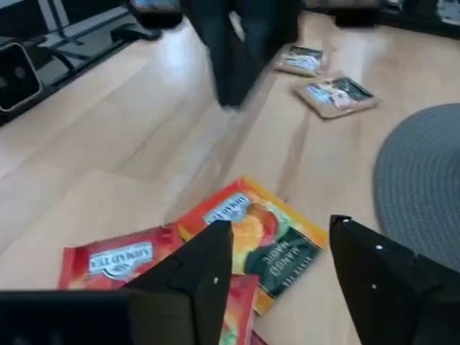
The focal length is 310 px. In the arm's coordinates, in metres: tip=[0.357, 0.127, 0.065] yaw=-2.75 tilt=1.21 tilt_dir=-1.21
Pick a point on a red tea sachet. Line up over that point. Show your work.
Red tea sachet: at (104, 263)
Where the gripper would land: (263, 315)
Gap right in the picture ≈ -0.083 m
Gap up in the picture ≈ 0.021 m
Picture right, in the arm's axes = (cos(yaw), sin(yaw)) = (cos(-2.75), sin(-2.75)) = (-0.924, -0.382)
Picture up, in the arm's axes = (-sin(yaw), cos(yaw)) = (0.382, -0.924)
Move = gap right × picture right + gap up × picture up = -0.083 × (-0.924, -0.382) + 0.021 × (0.382, -0.924) = (0.085, 0.012) m
Target = tip + move = (0.357, 0.127) + (0.085, 0.012) = (0.442, 0.139) m
Length of the move = √(0.085² + 0.012²) = 0.086 m
Lined up already (within 0.02 m)? 0.086 ≥ 0.02, so no
